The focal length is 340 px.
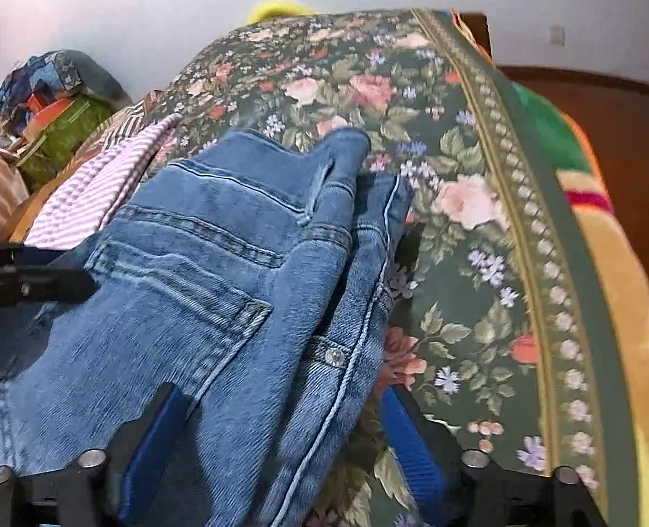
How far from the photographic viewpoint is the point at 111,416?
104 millimetres

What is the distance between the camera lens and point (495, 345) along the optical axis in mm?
176

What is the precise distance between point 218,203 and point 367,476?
161mm

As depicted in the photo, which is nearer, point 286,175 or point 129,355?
point 129,355

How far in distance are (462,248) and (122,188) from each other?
0.375 metres

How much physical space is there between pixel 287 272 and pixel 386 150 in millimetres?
188

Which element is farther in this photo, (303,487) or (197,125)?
(197,125)

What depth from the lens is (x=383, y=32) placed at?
0.414m

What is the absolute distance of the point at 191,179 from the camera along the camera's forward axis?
0.655 ft

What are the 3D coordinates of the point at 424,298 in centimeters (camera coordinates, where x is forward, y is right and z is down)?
(20.2, 6.1, 2.0)

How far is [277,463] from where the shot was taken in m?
0.102

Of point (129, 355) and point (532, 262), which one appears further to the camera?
point (532, 262)

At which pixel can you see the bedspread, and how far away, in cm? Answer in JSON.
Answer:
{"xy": [487, 215], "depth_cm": 23.1}

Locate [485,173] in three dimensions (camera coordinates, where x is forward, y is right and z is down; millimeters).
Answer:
(252, 132, -76)

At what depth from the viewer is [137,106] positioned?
95.7 cm

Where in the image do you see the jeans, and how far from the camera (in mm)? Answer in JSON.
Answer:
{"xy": [180, 315], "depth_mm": 133}

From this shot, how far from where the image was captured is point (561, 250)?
7.92 inches

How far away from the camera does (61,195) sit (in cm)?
42.5

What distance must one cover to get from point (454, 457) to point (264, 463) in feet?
0.209
